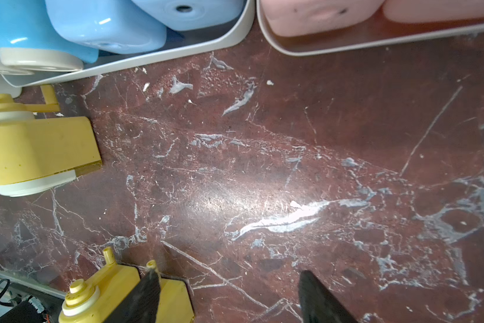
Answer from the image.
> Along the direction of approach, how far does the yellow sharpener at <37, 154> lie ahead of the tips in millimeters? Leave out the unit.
109
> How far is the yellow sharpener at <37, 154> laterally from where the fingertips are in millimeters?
left: 182
